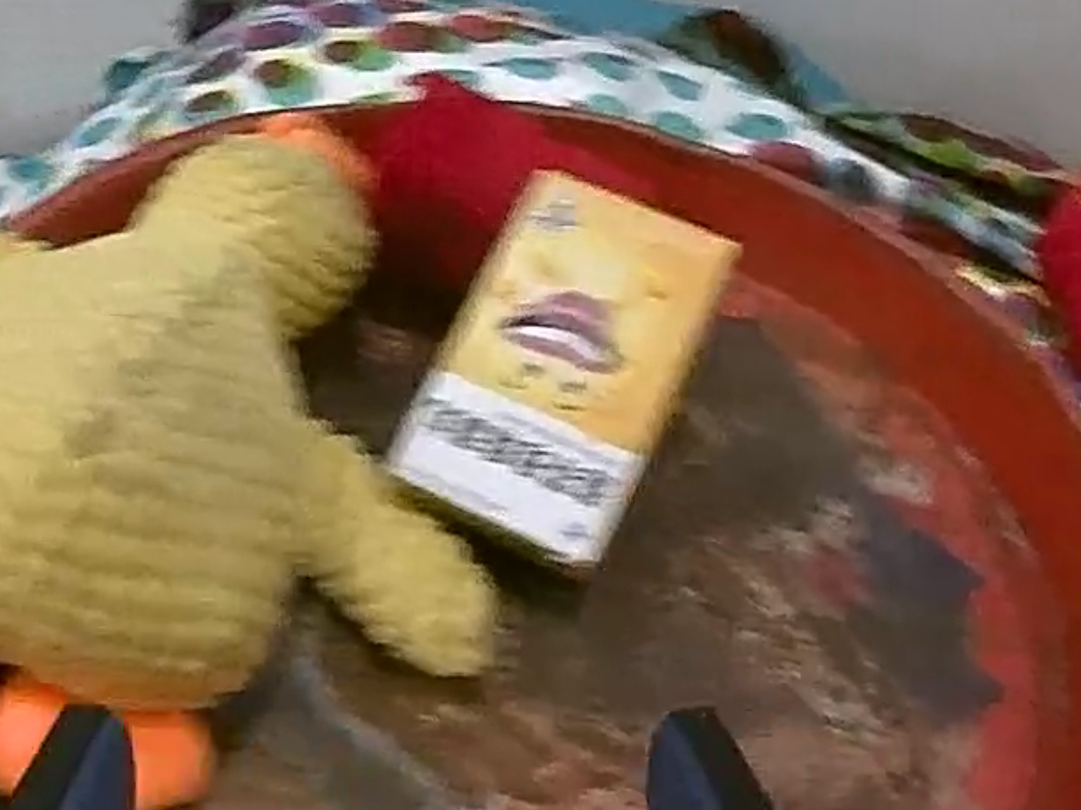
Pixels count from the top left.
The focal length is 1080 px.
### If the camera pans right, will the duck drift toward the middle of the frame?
No

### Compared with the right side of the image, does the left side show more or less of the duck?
More

